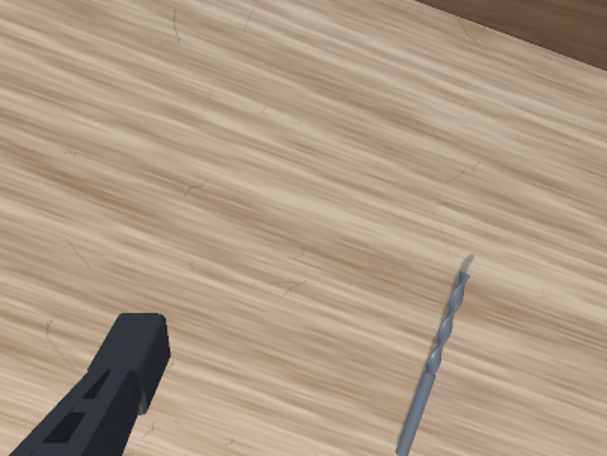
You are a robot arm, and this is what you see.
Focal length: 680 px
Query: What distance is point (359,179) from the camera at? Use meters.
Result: 0.183
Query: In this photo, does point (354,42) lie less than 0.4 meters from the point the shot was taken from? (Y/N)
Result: Y
